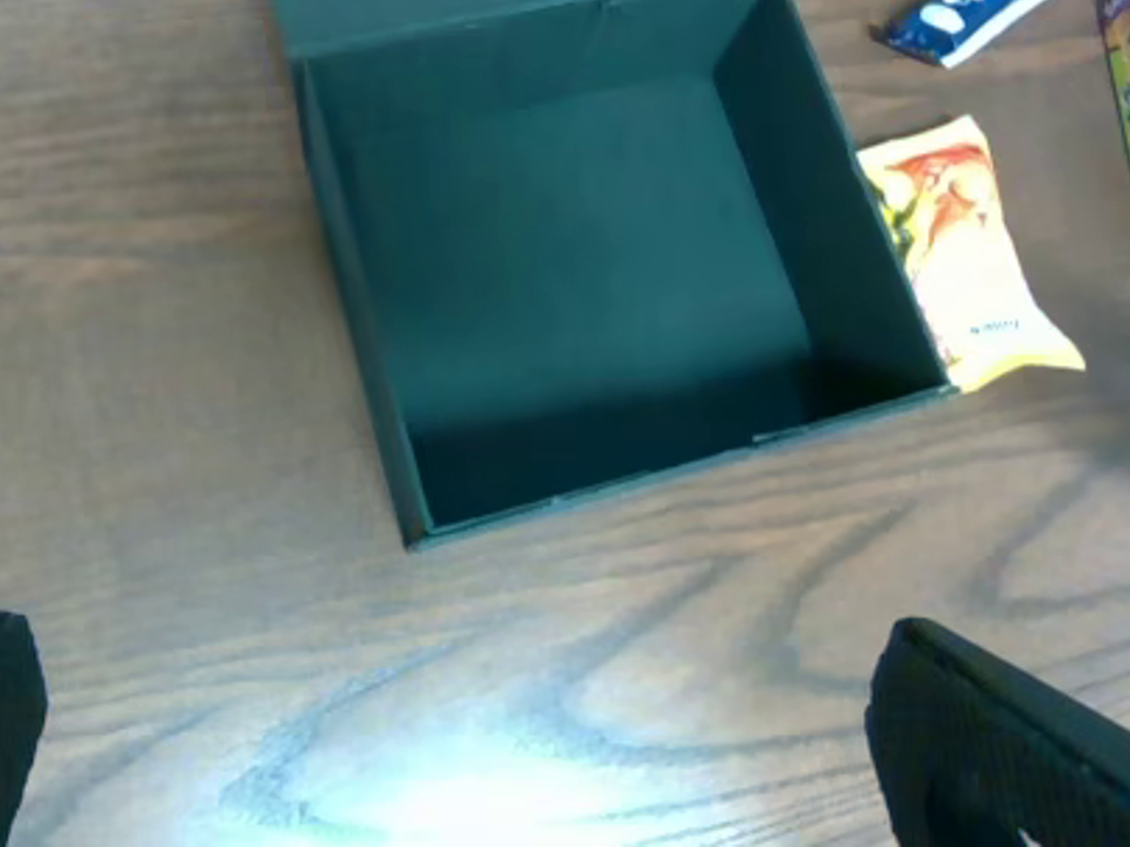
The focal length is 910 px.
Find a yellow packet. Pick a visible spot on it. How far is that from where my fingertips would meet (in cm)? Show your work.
Where the fingertips would meet: at (440, 666), depth ≈ 9.5 cm
Yellow packet: at (930, 171), depth ≈ 40.6 cm
Ahead = object depth - fingertip depth = 40.6 - 9.5 = 31.1 cm
Right of the fingertips ≈ 21.7 cm
Down from the fingertips ≈ -11.2 cm
Total distance = √(ahead² + right² + down²) = √(31.1² + 21.7² + (-11.2)²) = 39.5 cm
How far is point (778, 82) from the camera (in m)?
0.38
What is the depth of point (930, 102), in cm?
44.1
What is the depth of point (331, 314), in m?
0.39
